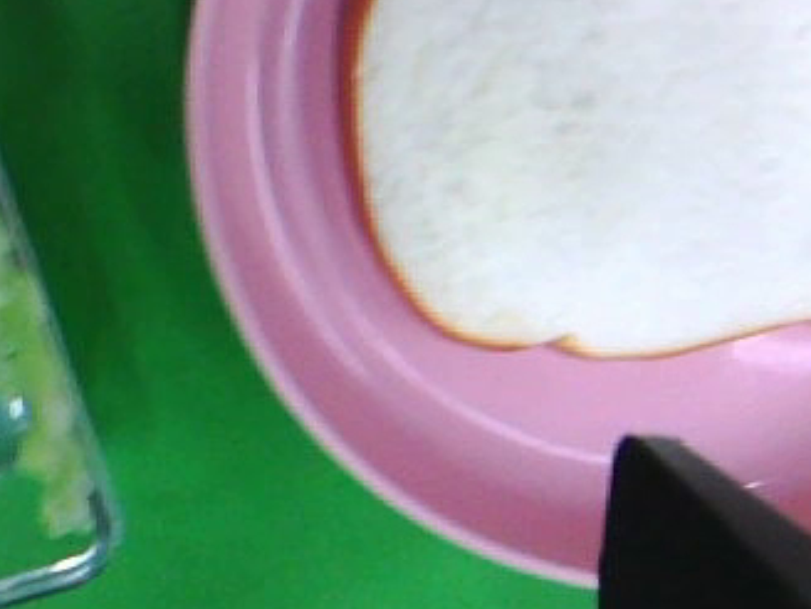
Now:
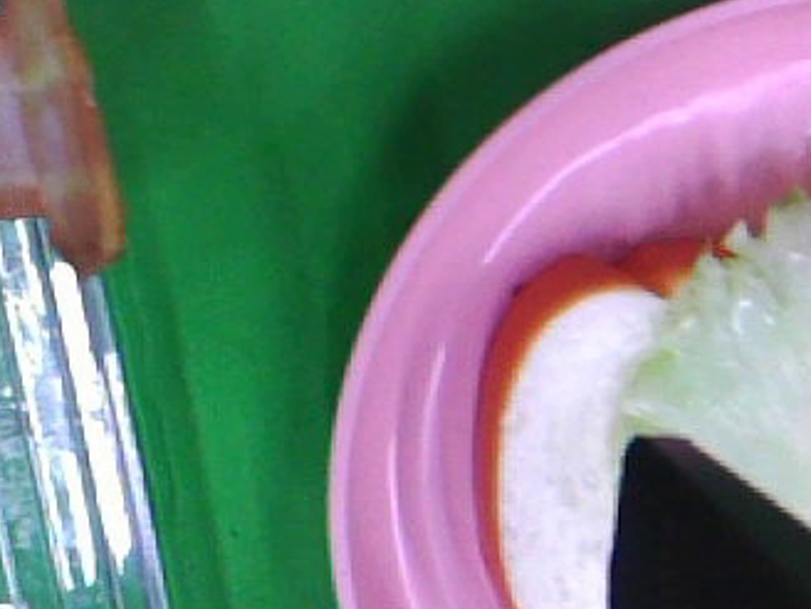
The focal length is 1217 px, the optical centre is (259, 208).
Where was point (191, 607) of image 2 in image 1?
[71, 303]
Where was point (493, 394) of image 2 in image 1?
[346, 47]
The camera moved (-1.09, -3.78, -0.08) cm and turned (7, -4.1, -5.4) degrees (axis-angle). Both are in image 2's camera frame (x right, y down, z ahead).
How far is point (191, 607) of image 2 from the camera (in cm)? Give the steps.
Same point in image 1: (71, 303)
Lens distortion: small
With the camera's turn undone = (71, 303) rotated by (-7, 4.1, 5.4) degrees = (142, 439)
Parallax in y = 439 - 607 = -168 px
Pixels from centre = 439 - 208 = 231 px
Depth = (focal length * move down - pixels from centre * move ahead) / parallax = (1217 * (-3.78) - 231 * (-0.08)) / (-168) = (-4600.26 - (-18.48)) / (-168) = -4581.78 / (-168) = 27.3 cm
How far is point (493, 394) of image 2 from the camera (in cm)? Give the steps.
Same point in image 1: (346, 47)
Lens distortion: small
With the camera's turn undone = (346, 47) rotated by (-7, 4.1, 5.4) degrees = (441, 209)
Parallax in y = 209 - 394 = -185 px
Pixels from centre = 209 - 208 = 1 px
Depth = (focal length * move down - pixels from centre * move ahead) / parallax = (1217 * (-3.78) - 1 * (-0.08)) / (-185) = (-4600.26 - (-0.08)) / (-185) = -4600.18 / (-185) = 24.9 cm
